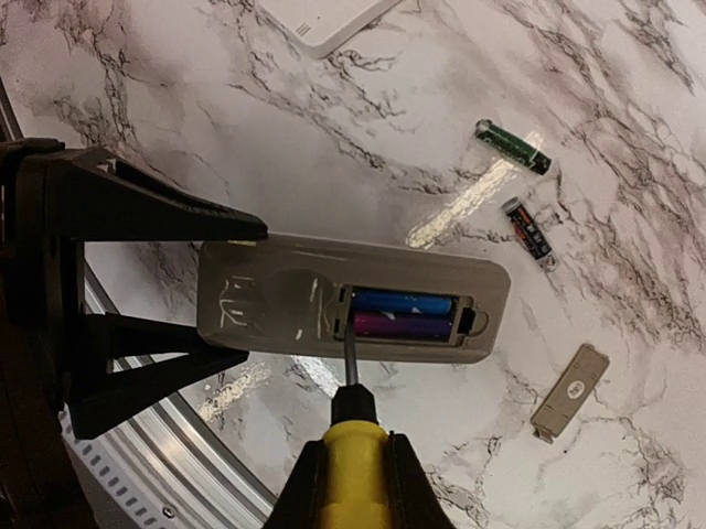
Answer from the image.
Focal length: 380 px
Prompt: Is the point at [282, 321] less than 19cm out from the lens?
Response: Yes

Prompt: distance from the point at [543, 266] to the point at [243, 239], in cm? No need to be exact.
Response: 15cm

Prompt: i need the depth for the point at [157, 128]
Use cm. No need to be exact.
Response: 20cm

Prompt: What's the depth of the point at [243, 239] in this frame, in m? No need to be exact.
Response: 0.13m

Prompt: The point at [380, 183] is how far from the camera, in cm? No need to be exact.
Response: 19cm

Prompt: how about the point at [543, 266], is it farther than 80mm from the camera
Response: Yes

